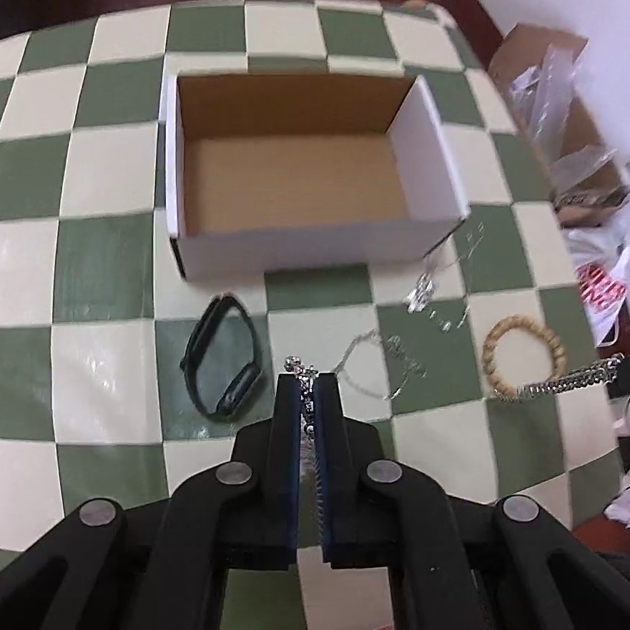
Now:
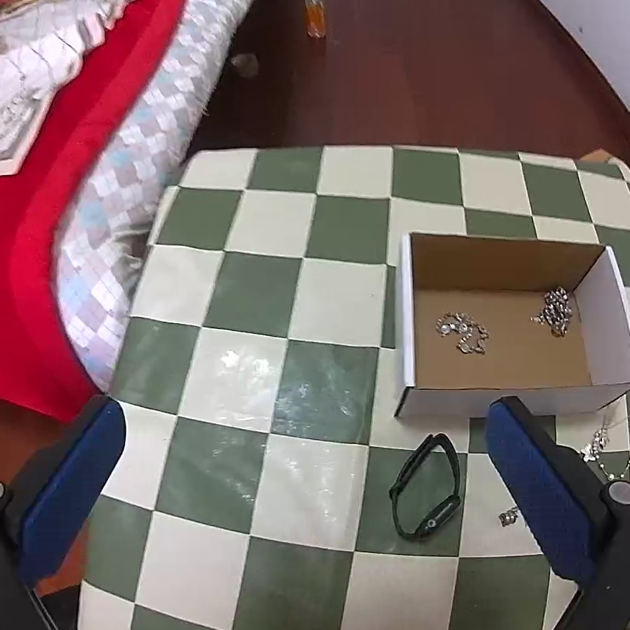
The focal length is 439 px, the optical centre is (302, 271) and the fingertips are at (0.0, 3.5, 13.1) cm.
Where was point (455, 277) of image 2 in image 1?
[235, 121]
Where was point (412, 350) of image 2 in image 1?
[176, 197]
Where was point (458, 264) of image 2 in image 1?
[236, 105]
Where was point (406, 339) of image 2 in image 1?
[169, 187]
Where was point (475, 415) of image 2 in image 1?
[270, 268]
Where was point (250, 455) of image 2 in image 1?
[39, 354]
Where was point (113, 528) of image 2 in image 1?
out of view
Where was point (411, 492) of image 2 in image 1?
[210, 367]
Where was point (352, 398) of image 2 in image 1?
[130, 269]
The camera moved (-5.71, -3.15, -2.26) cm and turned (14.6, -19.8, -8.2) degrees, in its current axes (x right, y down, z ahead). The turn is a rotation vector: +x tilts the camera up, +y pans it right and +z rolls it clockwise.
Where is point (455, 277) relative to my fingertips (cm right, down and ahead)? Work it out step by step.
Same point in image 1: (235, 121)
Lens distortion: too large to triangulate
Estimated depth ≈ 34.8 cm
Right of the camera ≈ 12.6 cm
Down from the camera ≈ 0.5 cm
Offset = (right, down, depth) - fingertips = (12.6, 0.5, 34.8) - (0.0, 3.5, 13.1) = (12.6, -3.0, 21.7) cm
If I closed now, would that point be between the fingertips? no
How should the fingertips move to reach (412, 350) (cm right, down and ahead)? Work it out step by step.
Same point in image 1: (176, 197)
Lens distortion: too large to triangulate
Estimated depth ≈ 26.4 cm
Right of the camera ≈ 6.8 cm
Down from the camera ≈ 4.9 cm
Offset = (right, down, depth) - fingertips = (6.8, 4.9, 26.4) - (0.0, 3.5, 13.1) = (6.8, 1.4, 13.3) cm
If I closed now, would that point be between the fingertips? no
